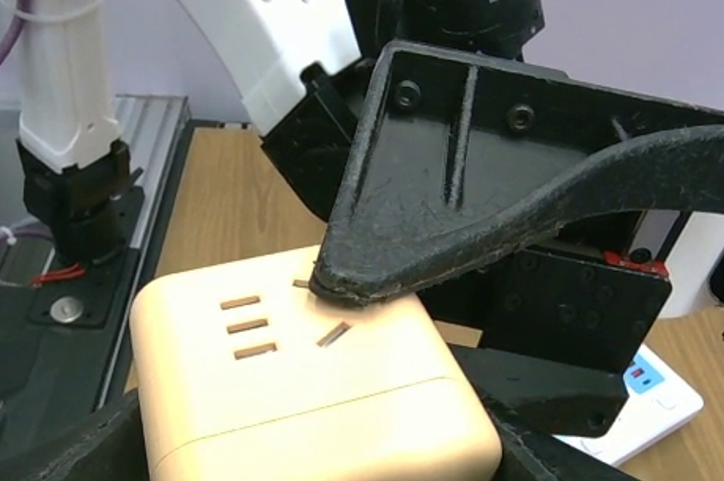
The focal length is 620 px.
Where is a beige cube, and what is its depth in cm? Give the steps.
Location: (323, 445)
Edges: (152, 480), (462, 376)
Span in pixels = √((462 - 152)² + (480 - 376)²) = 327 px
Physical span ≈ 5.5 cm
Depth = focal length · physical span / span in pixels = 620 · 5.5 / 327 = 10.4 cm
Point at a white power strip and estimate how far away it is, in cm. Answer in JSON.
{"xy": [663, 401], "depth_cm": 50.8}
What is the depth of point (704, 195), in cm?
15.8
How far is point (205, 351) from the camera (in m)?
0.109
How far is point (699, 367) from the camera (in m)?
0.570
